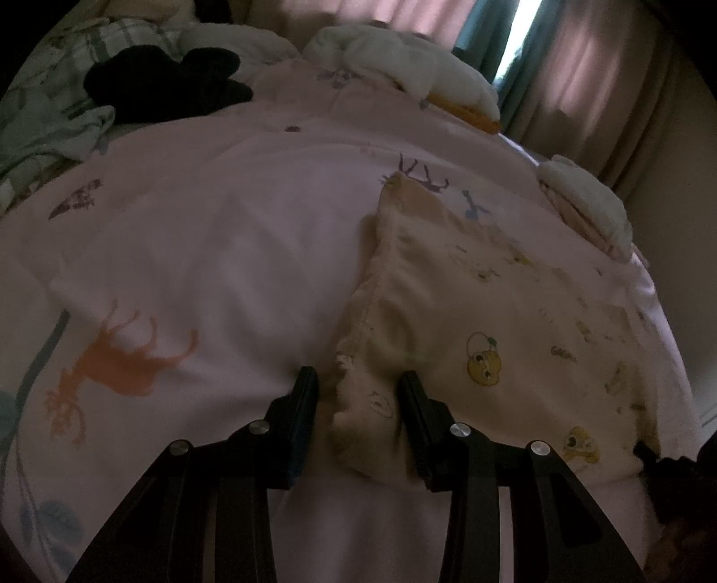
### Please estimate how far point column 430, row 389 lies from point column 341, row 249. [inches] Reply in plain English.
Going straight from point column 430, row 389 to point column 341, row 249 covers 4.1 inches.

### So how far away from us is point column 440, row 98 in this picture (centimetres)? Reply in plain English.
Seen from the camera, point column 440, row 98 lies at a depth of 50.7 centimetres.

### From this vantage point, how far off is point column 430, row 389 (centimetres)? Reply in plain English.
The depth of point column 430, row 389 is 10.9 centimetres.

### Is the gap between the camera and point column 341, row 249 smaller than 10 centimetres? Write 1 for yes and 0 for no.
0

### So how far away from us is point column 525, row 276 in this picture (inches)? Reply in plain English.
From the viewpoint of this photo, point column 525, row 276 is 7.4 inches away.

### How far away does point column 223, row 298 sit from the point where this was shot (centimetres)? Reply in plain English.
From the viewpoint of this photo, point column 223, row 298 is 12.0 centimetres away.

